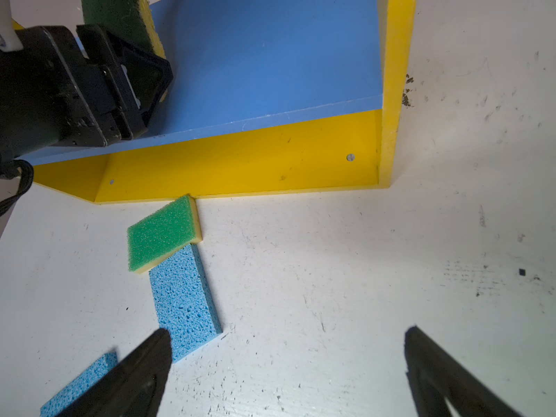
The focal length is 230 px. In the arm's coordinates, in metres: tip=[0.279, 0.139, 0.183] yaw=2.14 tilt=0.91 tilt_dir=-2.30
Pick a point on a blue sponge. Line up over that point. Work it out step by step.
Blue sponge: pixel (181, 293)
Where the gripper would land: (340, 319)
Gap right in the picture ≈ -0.200 m
Gap up in the picture ≈ 0.028 m
Picture right, in the arm's axes = (cos(yaw), sin(yaw)) = (cos(2.14), sin(2.14)) = (-0.539, 0.842)
Picture up, in the arm's axes = (-sin(yaw), cos(yaw)) = (-0.842, -0.539)
Move = gap right × picture right + gap up × picture up = -0.200 × (-0.539, 0.842) + 0.028 × (-0.842, -0.539) = (0.084, -0.183) m
Target = tip + move = (0.279, 0.139) + (0.084, -0.183) = (0.363, -0.044) m
Distance to move = √(0.084² + (-0.183)²) = 0.201 m
Already lined up (within 0.02 m)? 0.201 ≥ 0.02, so no
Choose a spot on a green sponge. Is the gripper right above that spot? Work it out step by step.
Green sponge: pixel (169, 229)
Where the gripper would land: (340, 319)
Gap right in the picture ≈ -0.230 m
Gap up in the picture ≈ 0.109 m
Picture right, in the arm's axes = (cos(yaw), sin(yaw)) = (cos(2.14), sin(2.14)) = (-0.539, 0.842)
Picture up, in the arm's axes = (-sin(yaw), cos(yaw)) = (-0.842, -0.539)
Move = gap right × picture right + gap up × picture up = -0.230 × (-0.539, 0.842) + 0.109 × (-0.842, -0.539) = (0.032, -0.252) m
Target = tip + move = (0.279, 0.139) + (0.032, -0.252) = (0.311, -0.113) m
Distance to move = √(0.032² + (-0.252)²) = 0.254 m
Lined up (within 0.02 m)? 0.254 ≥ 0.02, so no
